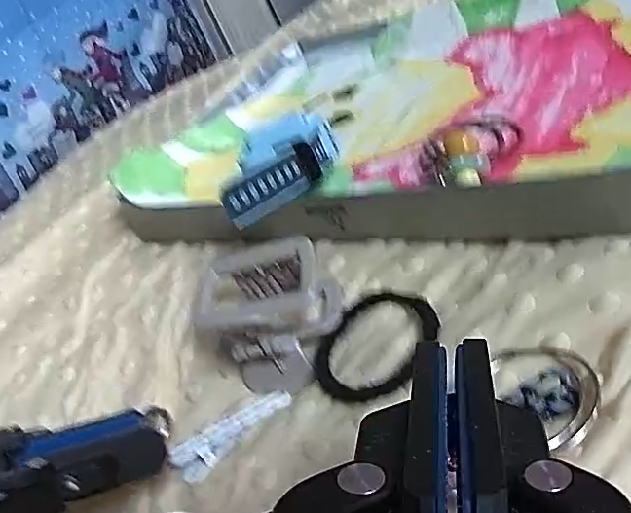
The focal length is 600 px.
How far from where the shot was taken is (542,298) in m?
0.201

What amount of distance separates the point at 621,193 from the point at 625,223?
0.047ft

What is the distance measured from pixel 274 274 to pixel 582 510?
19.7cm

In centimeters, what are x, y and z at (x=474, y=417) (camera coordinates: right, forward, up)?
(2.4, 9.0, -2.6)

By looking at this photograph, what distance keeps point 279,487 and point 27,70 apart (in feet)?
3.345

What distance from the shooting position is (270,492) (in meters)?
0.198

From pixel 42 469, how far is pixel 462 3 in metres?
0.416

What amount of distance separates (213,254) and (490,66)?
225 mm

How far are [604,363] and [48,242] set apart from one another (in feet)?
1.291

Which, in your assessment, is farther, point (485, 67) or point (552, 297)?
point (485, 67)

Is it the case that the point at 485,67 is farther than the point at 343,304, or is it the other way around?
the point at 485,67

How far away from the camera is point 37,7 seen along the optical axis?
98.0 centimetres

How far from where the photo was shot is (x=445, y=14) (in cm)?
43.3

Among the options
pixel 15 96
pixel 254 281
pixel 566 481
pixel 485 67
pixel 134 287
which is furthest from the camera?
pixel 15 96

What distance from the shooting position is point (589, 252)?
0.686 feet

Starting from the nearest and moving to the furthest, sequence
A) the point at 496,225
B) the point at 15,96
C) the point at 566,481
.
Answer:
the point at 566,481, the point at 496,225, the point at 15,96

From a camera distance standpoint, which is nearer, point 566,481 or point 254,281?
point 566,481

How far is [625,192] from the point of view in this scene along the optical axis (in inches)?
7.62

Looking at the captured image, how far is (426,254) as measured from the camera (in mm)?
255

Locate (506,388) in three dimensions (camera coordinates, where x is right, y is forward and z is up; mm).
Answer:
(60, 183, -44)

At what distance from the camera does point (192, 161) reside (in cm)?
43.4

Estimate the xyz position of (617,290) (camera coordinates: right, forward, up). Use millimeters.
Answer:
(103, 188, -13)

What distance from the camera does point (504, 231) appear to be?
0.769ft
